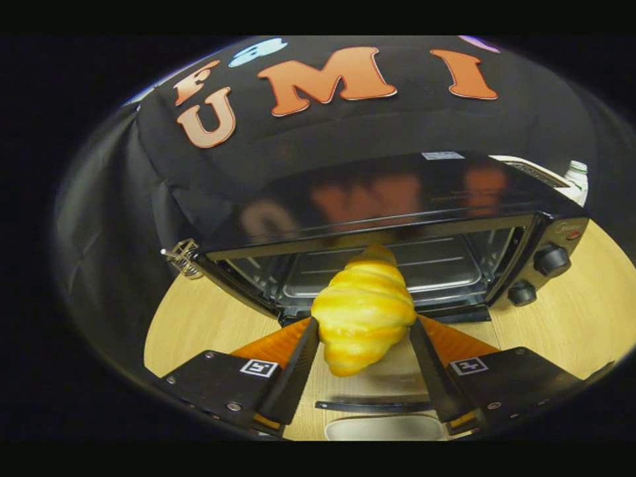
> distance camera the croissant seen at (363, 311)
About 12.7 cm.
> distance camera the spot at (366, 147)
About 59.9 cm.
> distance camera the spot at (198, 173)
About 82.3 cm.
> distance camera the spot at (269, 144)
About 66.8 cm.
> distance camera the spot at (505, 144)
About 42.0 cm.
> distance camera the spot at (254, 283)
About 26.8 cm.
